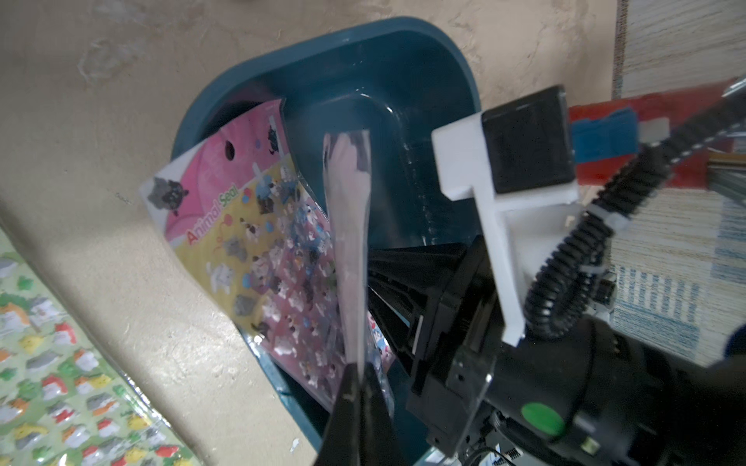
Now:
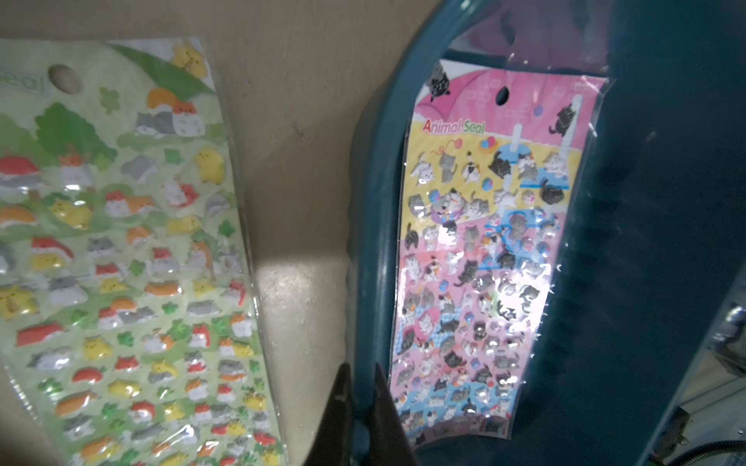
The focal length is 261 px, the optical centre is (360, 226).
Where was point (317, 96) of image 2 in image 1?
[133, 169]
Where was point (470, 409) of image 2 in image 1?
hidden
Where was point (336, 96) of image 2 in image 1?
[151, 166]
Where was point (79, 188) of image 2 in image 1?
out of view
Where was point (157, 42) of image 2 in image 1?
out of view
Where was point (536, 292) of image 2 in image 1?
hidden
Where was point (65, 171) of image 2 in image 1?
out of view
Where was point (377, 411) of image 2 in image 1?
on the gripper
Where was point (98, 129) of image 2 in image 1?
out of view
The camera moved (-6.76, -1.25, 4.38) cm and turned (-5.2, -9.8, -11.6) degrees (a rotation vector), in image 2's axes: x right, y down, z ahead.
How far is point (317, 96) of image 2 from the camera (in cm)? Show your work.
In image 1: (133, 169)
Lens distortion: small, but non-square pixels can throw off triangulation
Depth by eye ≈ 10.7 cm
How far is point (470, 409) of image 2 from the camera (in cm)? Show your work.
In image 1: hidden, so can't triangulate
Depth by eye ≈ 17.5 cm
